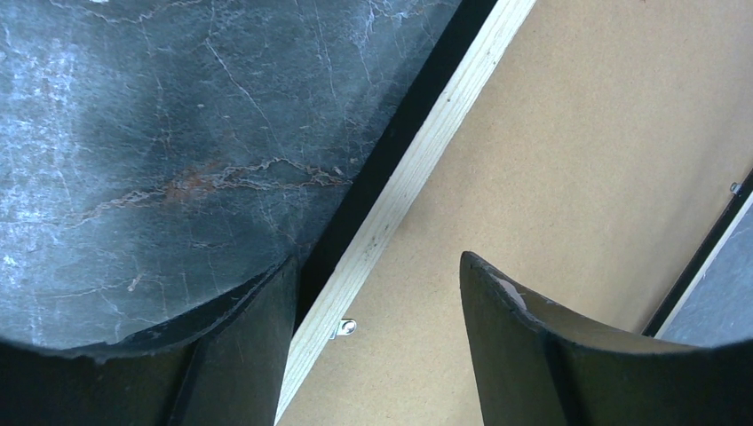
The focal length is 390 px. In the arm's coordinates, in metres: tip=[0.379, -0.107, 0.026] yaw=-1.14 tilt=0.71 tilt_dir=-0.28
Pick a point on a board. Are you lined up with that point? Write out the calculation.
Board: at (577, 133)
Going straight down, the gripper lands at: (375, 260)
Offset right in the picture ≈ 0.114 m
Offset up in the picture ≈ 0.039 m
Picture right, in the arm's axes = (cos(yaw), sin(yaw)) = (cos(-1.14), sin(-1.14)) = (0.418, -0.909)
Picture up, in the arm's axes = (-sin(yaw), cos(yaw)) = (0.909, 0.418)
Move = offset right × picture right + offset up × picture up = 0.114 × (0.418, -0.909) + 0.039 × (0.909, 0.418) = (0.083, -0.087) m
Target = tip + move = (0.379, -0.107) + (0.083, -0.087) = (0.462, -0.194) m
Length of the move = √(0.083² + (-0.087)²) = 0.120 m
Lined up (within 0.02 m)? 0.120 ≥ 0.02, so no
